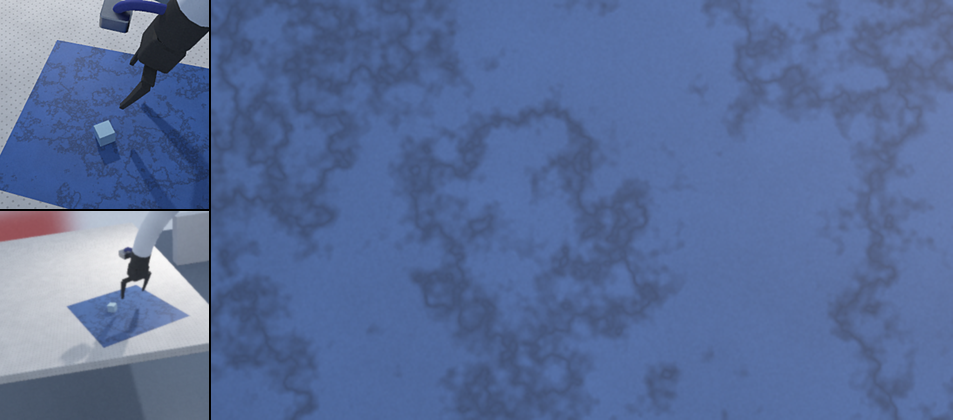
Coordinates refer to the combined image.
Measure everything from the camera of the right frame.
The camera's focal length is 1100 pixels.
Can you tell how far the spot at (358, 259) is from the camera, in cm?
Roughly 18.4 cm.
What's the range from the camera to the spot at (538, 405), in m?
Approximately 0.183 m.
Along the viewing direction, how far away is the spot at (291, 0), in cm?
Its depth is about 19.0 cm.
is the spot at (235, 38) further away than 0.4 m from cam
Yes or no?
No.
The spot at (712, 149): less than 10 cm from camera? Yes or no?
No.
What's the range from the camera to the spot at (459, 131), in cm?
I'd say 18.9 cm.
